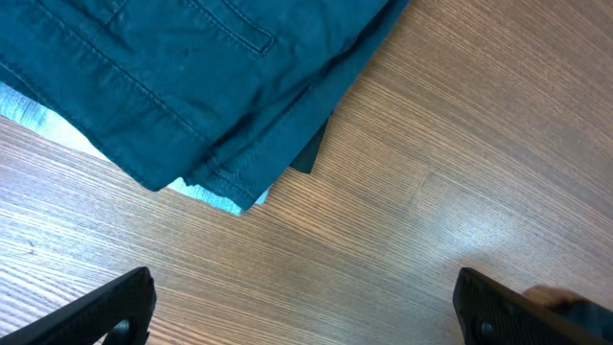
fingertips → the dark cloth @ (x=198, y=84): 11.7 cm
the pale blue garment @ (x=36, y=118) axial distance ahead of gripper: 12.8 cm
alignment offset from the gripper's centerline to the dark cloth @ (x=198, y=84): left by 5.6 cm / up by 4.3 cm
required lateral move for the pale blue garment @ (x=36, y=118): left
